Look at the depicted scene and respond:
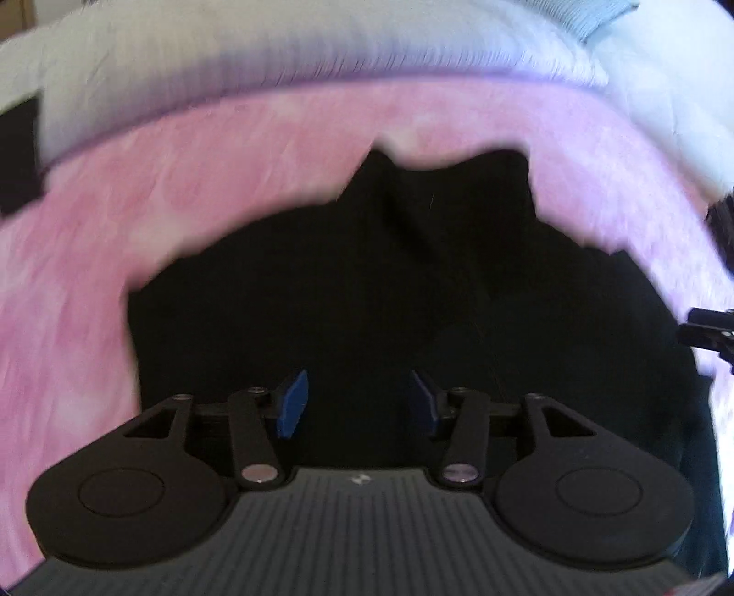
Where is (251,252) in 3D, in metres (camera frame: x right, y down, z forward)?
(-0.075, -0.027, 0.221)

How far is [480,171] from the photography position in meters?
0.280

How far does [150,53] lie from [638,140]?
1.133 m

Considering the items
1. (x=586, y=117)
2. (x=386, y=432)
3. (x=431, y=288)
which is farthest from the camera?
(x=586, y=117)

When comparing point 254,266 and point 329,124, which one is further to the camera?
point 329,124

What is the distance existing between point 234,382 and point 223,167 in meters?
0.208

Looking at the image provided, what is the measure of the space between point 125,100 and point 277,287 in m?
0.335

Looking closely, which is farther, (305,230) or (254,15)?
(254,15)

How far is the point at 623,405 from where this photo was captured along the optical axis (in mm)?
197

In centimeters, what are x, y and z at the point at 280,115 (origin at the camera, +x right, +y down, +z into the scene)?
(-9.3, -20.3, 34.7)

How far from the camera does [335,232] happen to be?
0.241m

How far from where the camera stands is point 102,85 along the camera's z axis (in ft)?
0.861

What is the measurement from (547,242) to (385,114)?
0.827 feet

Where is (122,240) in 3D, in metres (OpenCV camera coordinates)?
(-0.193, -0.043, 0.225)

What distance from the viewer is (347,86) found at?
41.7cm

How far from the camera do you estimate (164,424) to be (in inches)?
3.15

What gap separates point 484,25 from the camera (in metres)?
0.501

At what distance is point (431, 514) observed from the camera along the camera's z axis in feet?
0.161

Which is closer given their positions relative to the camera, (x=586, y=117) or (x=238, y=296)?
(x=238, y=296)

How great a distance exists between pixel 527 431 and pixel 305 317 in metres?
0.150

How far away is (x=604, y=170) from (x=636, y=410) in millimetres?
453

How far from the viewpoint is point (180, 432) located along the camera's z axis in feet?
0.234

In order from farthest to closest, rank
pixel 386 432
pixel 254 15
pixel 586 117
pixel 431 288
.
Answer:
pixel 586 117 > pixel 254 15 > pixel 431 288 > pixel 386 432
